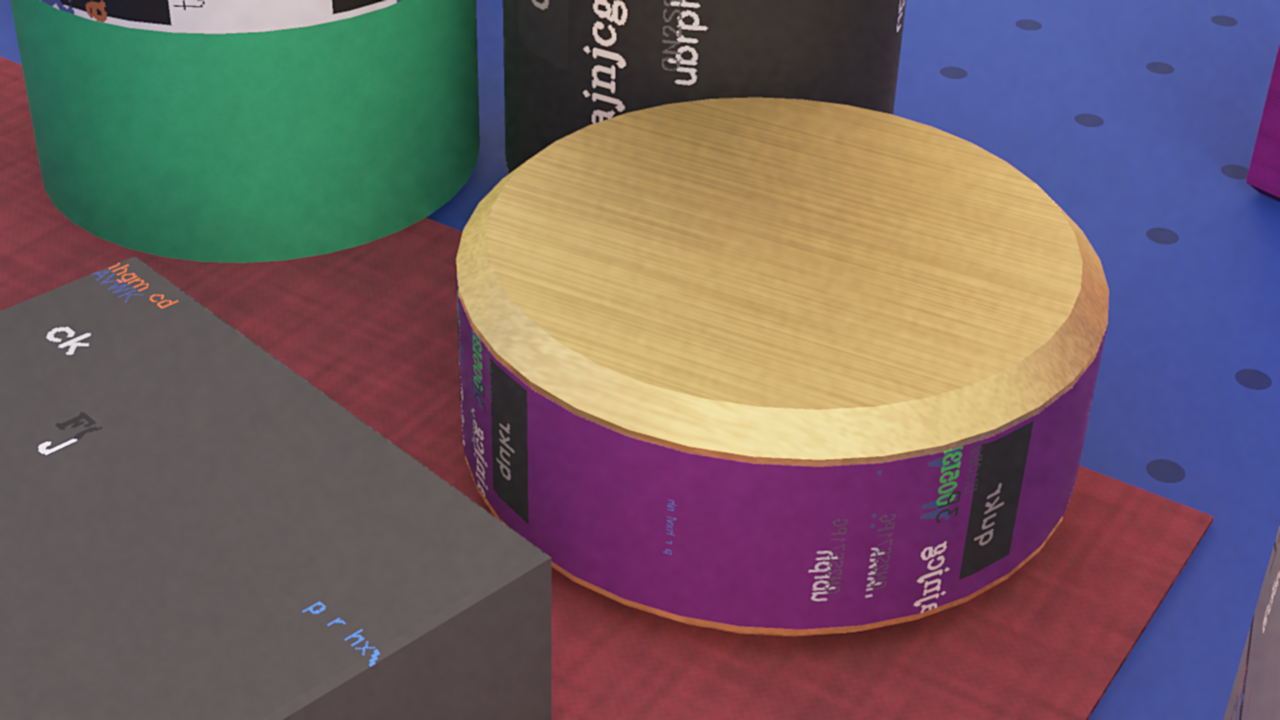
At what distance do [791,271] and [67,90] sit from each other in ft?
0.410

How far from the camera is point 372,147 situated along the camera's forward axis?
297mm

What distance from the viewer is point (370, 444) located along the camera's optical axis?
0.716ft

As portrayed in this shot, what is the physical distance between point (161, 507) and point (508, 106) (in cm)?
12.2

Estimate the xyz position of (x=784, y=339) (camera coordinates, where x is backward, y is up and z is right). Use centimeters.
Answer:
(-22.4, 0.2, 1.7)

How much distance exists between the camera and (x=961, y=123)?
13.70 inches

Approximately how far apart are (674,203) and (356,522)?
6.8cm

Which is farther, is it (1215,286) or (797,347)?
(1215,286)

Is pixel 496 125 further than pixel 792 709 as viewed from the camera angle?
Yes

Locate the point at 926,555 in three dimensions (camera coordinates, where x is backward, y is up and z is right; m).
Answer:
(-0.224, -0.023, 0.034)

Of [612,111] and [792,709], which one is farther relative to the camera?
[612,111]

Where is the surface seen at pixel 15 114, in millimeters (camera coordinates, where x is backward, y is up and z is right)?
(-339, 44, -113)

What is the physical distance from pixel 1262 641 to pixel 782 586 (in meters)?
0.082

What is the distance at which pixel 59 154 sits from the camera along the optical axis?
11.88 inches

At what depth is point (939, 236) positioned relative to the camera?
24.4 cm

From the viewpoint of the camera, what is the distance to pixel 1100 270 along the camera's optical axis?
0.245 m

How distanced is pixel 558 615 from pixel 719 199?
0.196 ft

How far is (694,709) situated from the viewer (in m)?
0.222

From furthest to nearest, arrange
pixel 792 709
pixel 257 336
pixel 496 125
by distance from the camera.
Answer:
pixel 496 125 → pixel 257 336 → pixel 792 709

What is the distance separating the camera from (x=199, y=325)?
0.779 ft

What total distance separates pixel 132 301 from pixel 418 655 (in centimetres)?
7.4

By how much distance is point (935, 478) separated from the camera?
0.217 meters

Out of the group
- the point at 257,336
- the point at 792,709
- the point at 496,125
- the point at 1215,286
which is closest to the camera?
the point at 792,709
